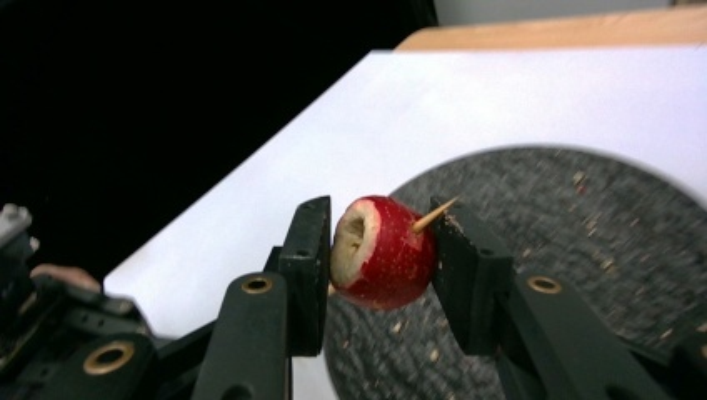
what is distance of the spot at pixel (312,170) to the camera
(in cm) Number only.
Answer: 41.4
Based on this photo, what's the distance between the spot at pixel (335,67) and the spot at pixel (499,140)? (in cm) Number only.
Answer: 85.7
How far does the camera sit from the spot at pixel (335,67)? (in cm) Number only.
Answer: 106.7
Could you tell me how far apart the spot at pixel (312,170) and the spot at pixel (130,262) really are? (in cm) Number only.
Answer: 28.1
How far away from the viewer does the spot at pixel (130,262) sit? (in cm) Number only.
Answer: 47.6
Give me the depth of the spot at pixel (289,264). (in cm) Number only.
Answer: 7.3
